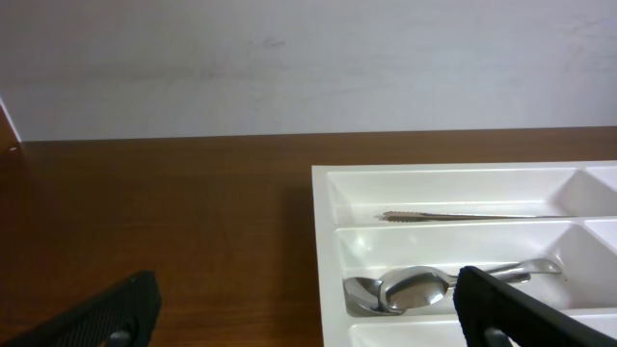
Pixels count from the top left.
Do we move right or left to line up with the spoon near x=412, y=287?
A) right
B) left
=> A)
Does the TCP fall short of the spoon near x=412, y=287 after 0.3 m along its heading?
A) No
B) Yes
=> A)
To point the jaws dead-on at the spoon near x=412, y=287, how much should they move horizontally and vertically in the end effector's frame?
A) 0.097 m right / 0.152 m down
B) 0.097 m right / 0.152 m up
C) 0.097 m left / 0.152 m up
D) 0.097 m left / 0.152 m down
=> A)
